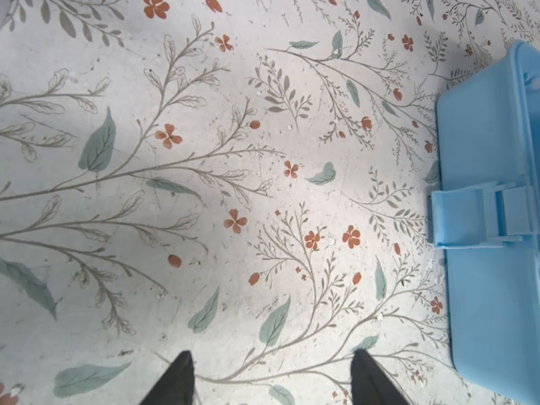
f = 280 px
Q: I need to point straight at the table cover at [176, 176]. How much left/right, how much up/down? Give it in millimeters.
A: 55 to the left / 31 up
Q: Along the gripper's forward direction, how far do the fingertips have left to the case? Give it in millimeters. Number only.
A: 93
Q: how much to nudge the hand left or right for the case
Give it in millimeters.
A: 171 to the right
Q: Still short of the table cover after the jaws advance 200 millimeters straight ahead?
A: Nope
